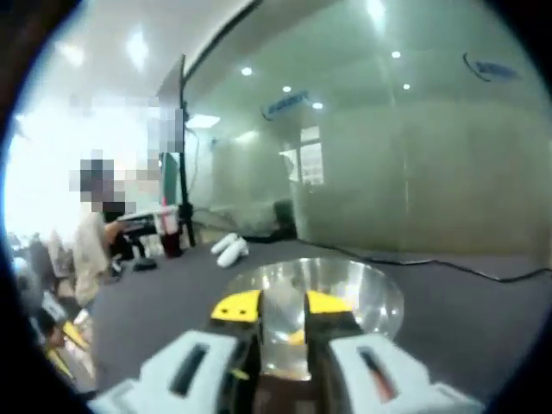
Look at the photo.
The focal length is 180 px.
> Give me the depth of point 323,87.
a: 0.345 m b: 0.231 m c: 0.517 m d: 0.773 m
c: 0.517 m
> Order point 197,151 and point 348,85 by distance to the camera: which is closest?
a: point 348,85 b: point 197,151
a: point 348,85
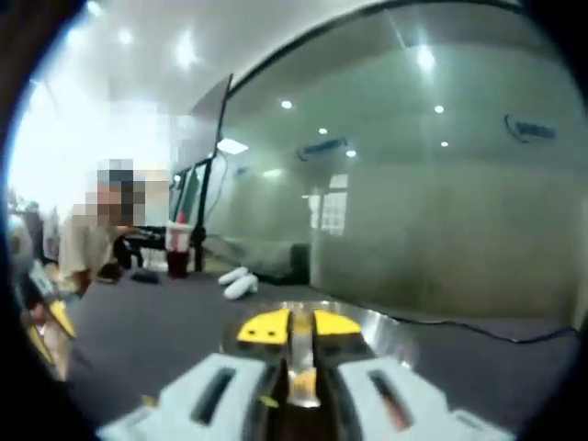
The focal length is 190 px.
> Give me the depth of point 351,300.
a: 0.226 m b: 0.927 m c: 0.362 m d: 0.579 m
d: 0.579 m
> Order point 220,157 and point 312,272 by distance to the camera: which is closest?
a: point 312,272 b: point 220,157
a: point 312,272
